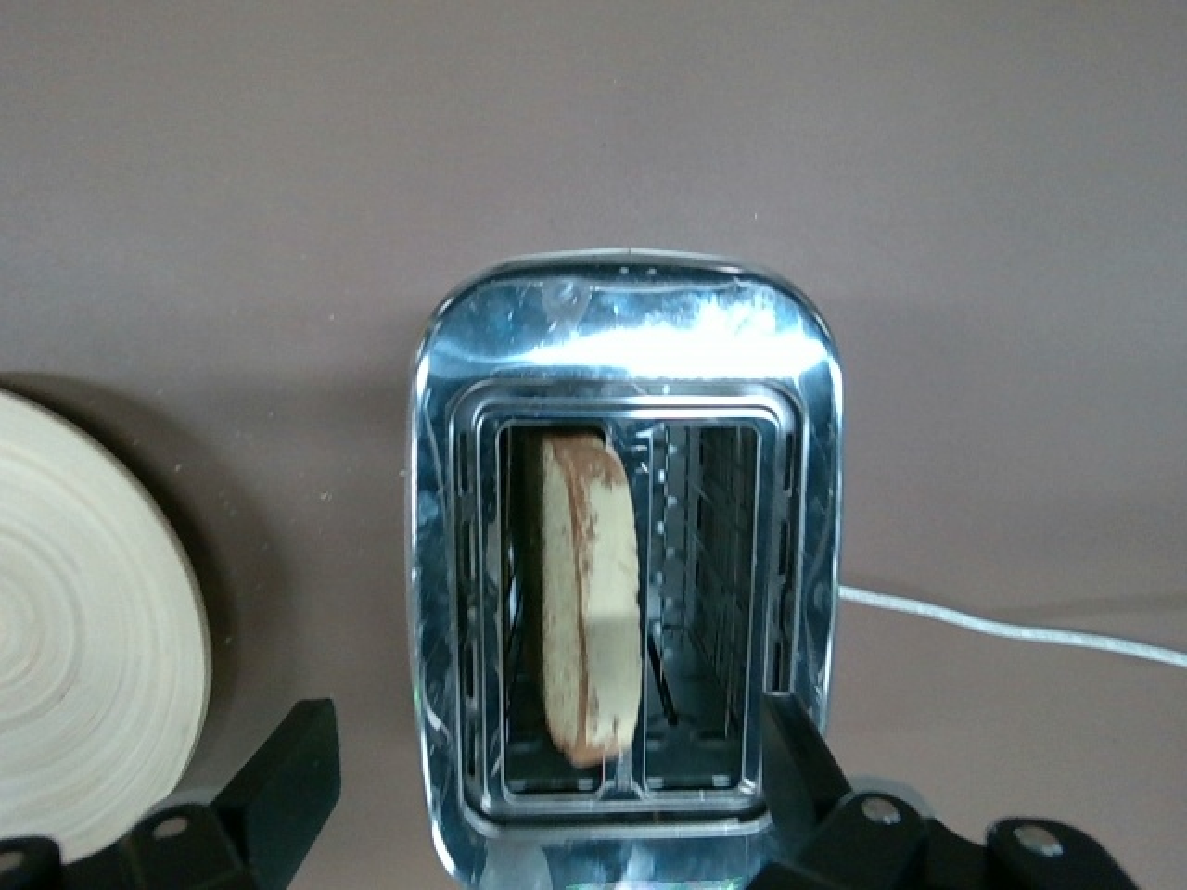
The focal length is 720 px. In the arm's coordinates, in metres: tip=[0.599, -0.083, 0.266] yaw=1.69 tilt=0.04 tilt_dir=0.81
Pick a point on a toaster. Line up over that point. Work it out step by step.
Toaster: pixel (698, 362)
Where the gripper would land: (556, 610)
Offset right in the picture: about 0.048 m
Offset up in the picture: about 0.076 m
Picture right, in the arm's axes = (cos(yaw), sin(yaw)) = (cos(1.69), sin(1.69)) = (-0.119, 0.993)
Picture up, in the arm's axes = (-sin(yaw), cos(yaw)) = (-0.993, -0.119)
Move = offset right * picture right + offset up * picture up = 0.048 * (-0.119, 0.993) + 0.076 * (-0.993, -0.119) = (-0.081, 0.039) m
Goal = tip + move = (0.599, -0.083) + (-0.081, 0.039) = (0.518, -0.044) m
Length of the move = sqrt((-0.081)^2 + 0.039^2) = 0.090 m
Lined up before moving (within 0.02 m)? 0.090 >= 0.02, so no
